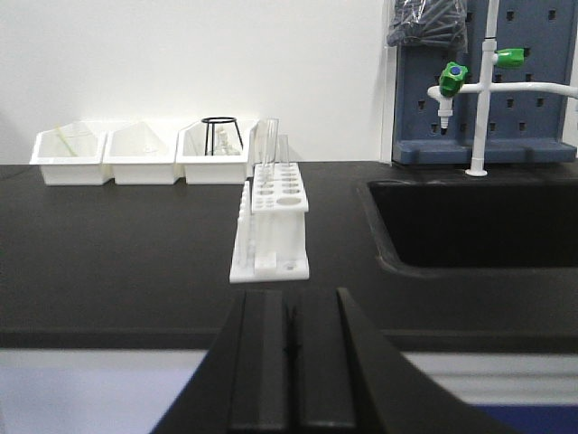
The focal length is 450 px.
Can you tell how far the rack @ <272, 227> is from the camera? I need it in cm. Reply in plain English.
Answer:
The z-distance from the camera to the rack @ <272, 227> is 57.1 cm.
Answer this for the image: the spot at pixel <128, 357> closer to the camera than the spot at pixel <279, 158>?
Answer:
Yep.
Estimate, in the real 3D scene, the distance from the rack @ <272, 227> to the spot at pixel <538, 121>. I need it in cm. Reply in plain English.
Answer:
The rack @ <272, 227> and the spot at pixel <538, 121> sit about 84.2 cm from each other.
Range to the spot at pixel <538, 121>? I need it in cm. Reply in plain English.
Answer:
The range from the camera to the spot at pixel <538, 121> is 109.1 cm.
Tell me the distance between the spot at pixel <287, 204> and the spot at pixel <409, 82>. I need it in cm. Reply in plain English.
Answer:
A string stretched from the spot at pixel <287, 204> to the spot at pixel <409, 82> would measure 65.3 cm.
Which of the two, the spot at pixel <409, 82> or the spot at pixel <287, 204>, is further from the camera? Reply in plain English.
Answer:
Between the spot at pixel <409, 82> and the spot at pixel <287, 204>, the object deeper in the scene is the spot at pixel <409, 82>.
What's the distance to the spot at pixel <507, 88> from the camera position? I need it in cm. Reply in plain English.
Answer:
Relative to the camera, the spot at pixel <507, 88> sits at a depth of 93.5 cm.
